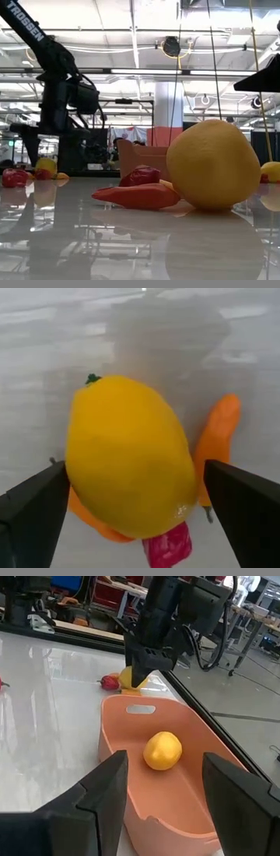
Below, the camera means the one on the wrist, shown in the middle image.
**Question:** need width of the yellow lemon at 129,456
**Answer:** The yellow lemon at 129,456 measures 1.9 in across.

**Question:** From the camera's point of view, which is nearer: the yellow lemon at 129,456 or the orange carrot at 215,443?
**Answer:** Of the orange carrot at 215,443 and the yellow lemon at 129,456, the one nearer the lens is the yellow lemon.

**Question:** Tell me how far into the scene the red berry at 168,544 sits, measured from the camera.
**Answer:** The red berry at 168,544 sits 4.8 in from the camera.

